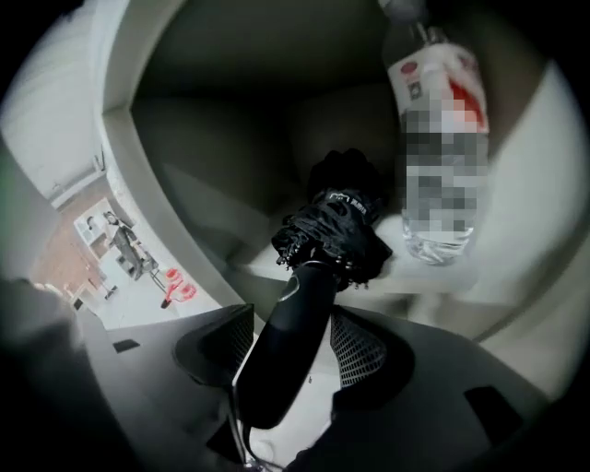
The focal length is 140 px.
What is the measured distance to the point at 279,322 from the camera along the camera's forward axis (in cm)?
9.5

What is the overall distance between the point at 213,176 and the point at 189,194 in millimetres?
45

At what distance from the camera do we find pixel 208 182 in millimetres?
170

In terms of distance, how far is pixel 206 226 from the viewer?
172mm

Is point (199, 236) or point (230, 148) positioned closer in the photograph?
point (199, 236)

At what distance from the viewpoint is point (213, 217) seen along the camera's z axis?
18.0 centimetres

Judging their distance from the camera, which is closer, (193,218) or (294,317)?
(294,317)

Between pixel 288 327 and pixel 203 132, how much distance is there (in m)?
0.256

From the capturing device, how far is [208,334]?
2.47 inches

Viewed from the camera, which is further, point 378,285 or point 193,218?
point 193,218

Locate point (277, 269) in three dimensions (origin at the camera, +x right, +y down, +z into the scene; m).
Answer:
(-0.023, 0.044, 0.173)

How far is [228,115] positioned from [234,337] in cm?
29.9

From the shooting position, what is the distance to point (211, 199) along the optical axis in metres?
0.176

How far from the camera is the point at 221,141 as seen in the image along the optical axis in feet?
0.584

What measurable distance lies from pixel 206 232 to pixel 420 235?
0.247 metres

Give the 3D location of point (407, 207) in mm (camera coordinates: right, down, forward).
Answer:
(101, -24, 104)

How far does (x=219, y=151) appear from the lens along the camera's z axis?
17.8 centimetres

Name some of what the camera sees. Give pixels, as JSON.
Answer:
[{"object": "folded black umbrella", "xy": [336, 226]}, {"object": "clear water bottle", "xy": [442, 137]}]
